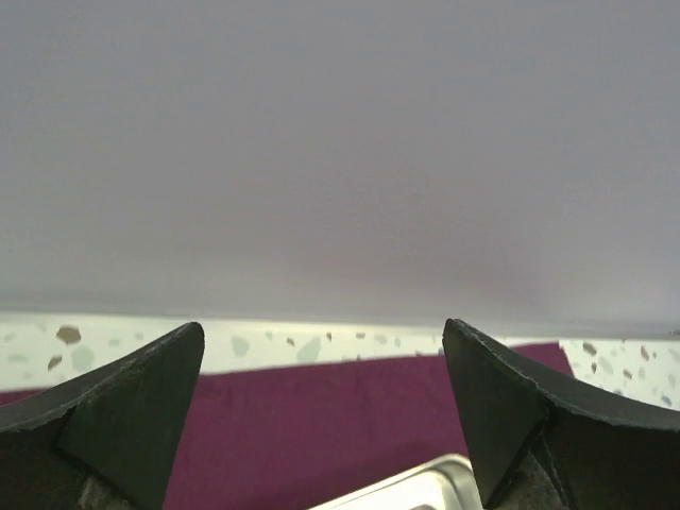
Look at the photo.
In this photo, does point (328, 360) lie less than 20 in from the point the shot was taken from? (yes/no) Yes
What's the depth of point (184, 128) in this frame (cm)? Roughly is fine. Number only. 23
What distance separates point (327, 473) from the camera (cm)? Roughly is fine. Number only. 37
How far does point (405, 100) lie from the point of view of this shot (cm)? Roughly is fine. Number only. 23
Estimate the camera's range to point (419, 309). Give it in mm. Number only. 479
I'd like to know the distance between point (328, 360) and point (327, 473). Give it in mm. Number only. 106
